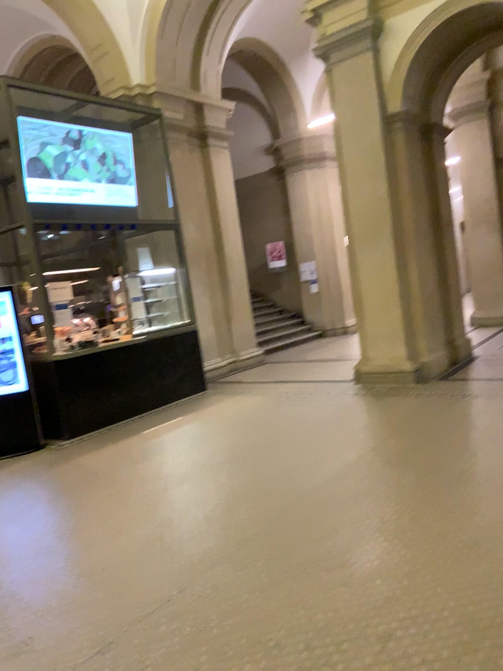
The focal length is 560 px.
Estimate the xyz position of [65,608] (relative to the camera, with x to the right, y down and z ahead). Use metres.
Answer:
(-0.90, 1.37, 2.72)

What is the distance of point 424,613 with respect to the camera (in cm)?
229

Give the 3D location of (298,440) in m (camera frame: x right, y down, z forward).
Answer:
(0.43, 1.00, 4.95)

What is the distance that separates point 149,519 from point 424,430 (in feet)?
7.94

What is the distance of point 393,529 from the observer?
10.1ft

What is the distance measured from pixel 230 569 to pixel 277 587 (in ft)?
1.11

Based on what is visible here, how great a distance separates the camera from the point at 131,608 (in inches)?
104

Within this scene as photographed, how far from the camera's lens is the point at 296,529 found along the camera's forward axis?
324 centimetres

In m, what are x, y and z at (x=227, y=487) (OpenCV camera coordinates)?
(-0.16, 1.15, 4.03)

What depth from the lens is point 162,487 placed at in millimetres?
4211

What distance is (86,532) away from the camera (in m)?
3.61

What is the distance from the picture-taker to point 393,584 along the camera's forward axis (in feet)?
8.32

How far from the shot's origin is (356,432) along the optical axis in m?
4.97

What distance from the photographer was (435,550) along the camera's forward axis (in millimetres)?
2789

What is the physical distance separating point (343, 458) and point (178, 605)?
2066 millimetres
